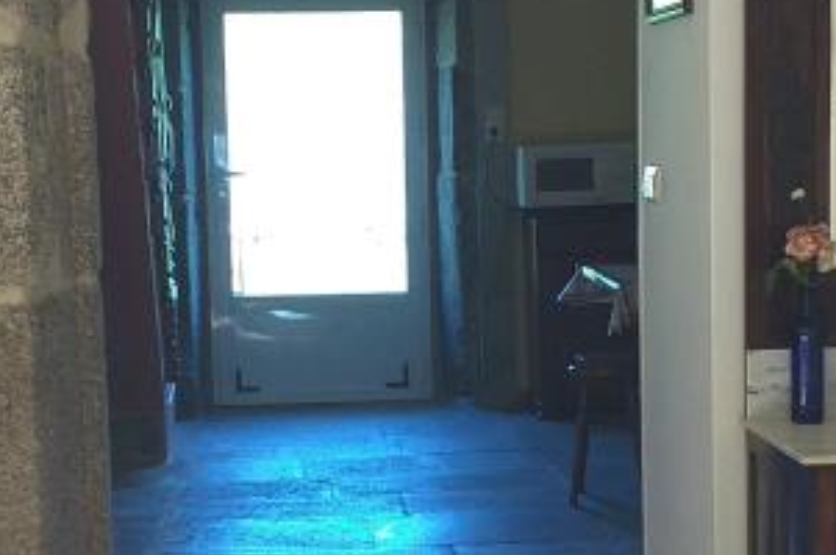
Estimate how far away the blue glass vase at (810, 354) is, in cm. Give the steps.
Edge pixels: (808, 284), (807, 424)
Physical span ≈ 27.6 cm
Span in pixels = √((808 − 807)² + (424 − 284)²) = 140 px
Focal length ≈ 1880 px
Depth = focal length × physical span ÷ span in pixels = 1880 × 27.6 ÷ 140 = 370.6 cm
